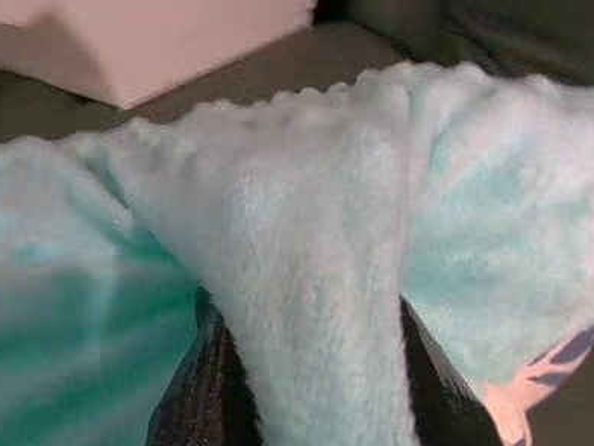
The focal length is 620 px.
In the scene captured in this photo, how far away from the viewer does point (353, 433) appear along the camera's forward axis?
0.206 feet

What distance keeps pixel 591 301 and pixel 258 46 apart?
69.2 cm

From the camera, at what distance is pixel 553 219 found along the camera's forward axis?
12.0 cm

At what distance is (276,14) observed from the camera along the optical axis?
770 millimetres

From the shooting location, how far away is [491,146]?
122 millimetres

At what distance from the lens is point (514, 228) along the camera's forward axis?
118 mm

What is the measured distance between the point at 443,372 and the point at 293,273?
1.9cm

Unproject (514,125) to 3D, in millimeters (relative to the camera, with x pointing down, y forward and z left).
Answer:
(-19, 125, -42)

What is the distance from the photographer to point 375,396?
0.064 metres

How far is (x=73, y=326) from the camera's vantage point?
0.359 feet

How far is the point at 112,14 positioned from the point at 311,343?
575 millimetres

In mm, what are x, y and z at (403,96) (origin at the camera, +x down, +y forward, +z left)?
(-25, 126, -21)

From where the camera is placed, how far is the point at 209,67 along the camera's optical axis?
71.0 centimetres

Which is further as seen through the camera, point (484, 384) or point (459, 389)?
point (484, 384)

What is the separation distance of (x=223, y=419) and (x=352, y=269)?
0.82 inches

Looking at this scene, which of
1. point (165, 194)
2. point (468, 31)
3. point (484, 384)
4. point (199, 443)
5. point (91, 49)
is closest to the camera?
point (199, 443)

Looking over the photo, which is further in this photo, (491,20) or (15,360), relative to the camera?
(491,20)

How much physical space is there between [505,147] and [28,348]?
0.316ft

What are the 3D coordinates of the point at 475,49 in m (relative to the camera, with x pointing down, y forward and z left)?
(-0.182, 0.668, -0.186)

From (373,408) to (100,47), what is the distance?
587 millimetres

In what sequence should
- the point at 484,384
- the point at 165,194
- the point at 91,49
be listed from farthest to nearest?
the point at 91,49 > the point at 484,384 > the point at 165,194

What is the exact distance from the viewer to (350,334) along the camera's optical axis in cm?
6.5

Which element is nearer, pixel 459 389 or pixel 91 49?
pixel 459 389
